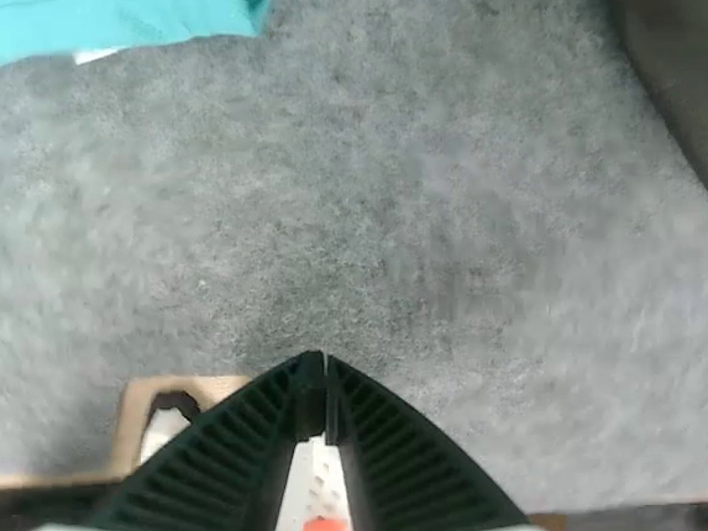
the point at (404,151) behind the point at (431,463) (depth):
0.09 metres.
more distant of the point at (510,267) / the dark cloth at (693,93):
The point at (510,267).
the point at (268,501) camera distance:
0.10 metres.
depth to the point at (410,1):
0.16 metres.
